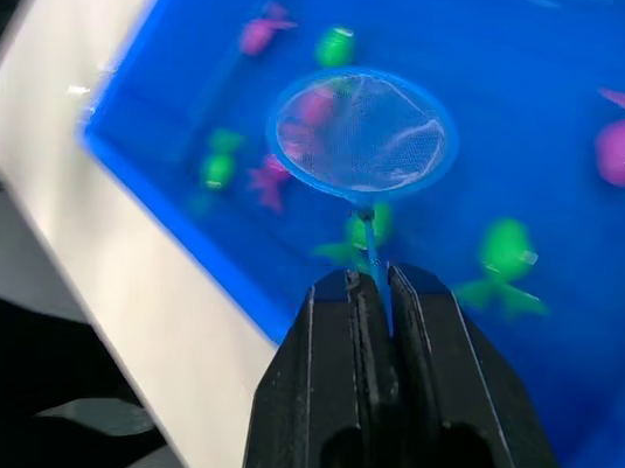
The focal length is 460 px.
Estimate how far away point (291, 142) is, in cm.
17.2
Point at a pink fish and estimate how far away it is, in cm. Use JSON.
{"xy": [259, 30], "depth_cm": 28.7}
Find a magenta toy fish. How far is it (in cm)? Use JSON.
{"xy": [266, 177], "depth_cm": 25.7}
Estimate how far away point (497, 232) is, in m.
0.19
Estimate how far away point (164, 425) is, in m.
0.30
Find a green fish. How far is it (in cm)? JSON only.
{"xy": [508, 258], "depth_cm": 18.0}
